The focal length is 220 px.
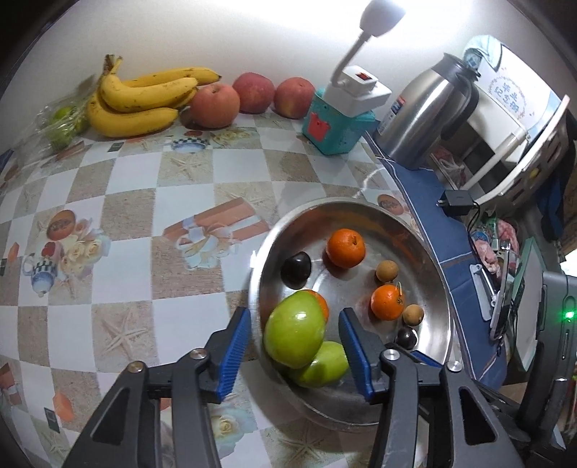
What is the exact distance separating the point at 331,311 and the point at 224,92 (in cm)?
30.5

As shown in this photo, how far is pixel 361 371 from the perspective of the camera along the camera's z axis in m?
0.075

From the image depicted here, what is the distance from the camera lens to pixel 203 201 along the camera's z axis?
0.704ft

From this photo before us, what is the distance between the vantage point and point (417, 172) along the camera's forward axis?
1.329 feet

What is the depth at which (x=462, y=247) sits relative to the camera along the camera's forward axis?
0.342 m

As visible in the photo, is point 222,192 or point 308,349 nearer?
point 308,349

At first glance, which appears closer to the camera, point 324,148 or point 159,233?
point 159,233

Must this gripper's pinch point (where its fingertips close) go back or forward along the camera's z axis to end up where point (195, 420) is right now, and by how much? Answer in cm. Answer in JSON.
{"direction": "back", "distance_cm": 8.6}

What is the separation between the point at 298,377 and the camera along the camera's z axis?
0.455 feet

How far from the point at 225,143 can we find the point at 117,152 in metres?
0.156

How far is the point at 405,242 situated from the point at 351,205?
0.280ft

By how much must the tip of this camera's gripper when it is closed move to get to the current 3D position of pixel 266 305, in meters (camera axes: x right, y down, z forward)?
(-0.020, 0.007, 0.042)

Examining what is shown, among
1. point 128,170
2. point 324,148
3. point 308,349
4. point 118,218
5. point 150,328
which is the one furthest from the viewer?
point 324,148

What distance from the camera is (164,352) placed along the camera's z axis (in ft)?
0.473

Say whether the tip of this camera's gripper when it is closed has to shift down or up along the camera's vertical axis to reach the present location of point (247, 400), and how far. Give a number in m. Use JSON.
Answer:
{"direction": "down", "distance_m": 0.083}

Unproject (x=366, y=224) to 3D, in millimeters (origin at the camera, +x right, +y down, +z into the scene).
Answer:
(87, -34, 248)

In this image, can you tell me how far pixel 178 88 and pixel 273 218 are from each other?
0.236m

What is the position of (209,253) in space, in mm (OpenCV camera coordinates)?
(-76, 0, 194)

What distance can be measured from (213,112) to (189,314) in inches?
9.91

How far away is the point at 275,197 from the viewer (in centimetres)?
24.3

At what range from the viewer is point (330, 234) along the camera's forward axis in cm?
24.1

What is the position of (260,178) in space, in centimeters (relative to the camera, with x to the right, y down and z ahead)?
(-3.8, -9.0, 25.0)

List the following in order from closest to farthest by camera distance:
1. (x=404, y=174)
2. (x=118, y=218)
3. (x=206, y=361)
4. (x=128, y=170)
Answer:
1. (x=206, y=361)
2. (x=118, y=218)
3. (x=128, y=170)
4. (x=404, y=174)

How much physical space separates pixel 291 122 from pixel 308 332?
0.345m

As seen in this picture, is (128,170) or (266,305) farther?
(128,170)

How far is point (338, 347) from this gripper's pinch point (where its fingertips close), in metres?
0.061

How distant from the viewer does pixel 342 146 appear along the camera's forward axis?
0.996 ft
